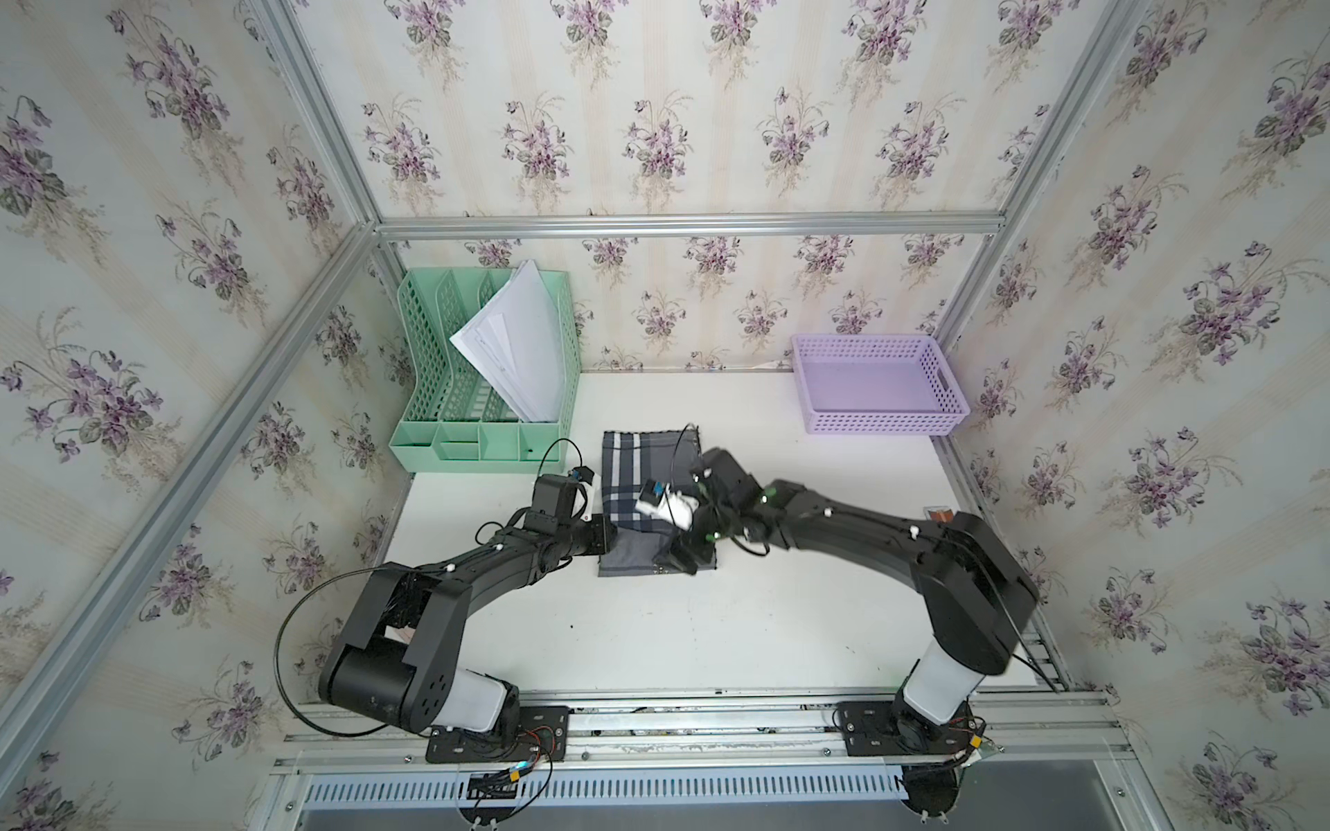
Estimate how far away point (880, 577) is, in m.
0.541
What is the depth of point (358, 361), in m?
0.949
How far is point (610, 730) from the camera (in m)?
0.761
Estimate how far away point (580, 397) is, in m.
1.190
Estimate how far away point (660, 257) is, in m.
1.054
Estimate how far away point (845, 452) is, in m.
1.087
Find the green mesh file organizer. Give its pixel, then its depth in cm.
(463, 419), 112.3 cm
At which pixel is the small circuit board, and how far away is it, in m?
(502, 784), 0.720 m
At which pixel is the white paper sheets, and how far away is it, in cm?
(518, 336), 96.3 cm
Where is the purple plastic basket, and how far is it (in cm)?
(849, 383), 123.3 cm
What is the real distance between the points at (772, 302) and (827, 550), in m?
0.703
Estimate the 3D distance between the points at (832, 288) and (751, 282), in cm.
17.9
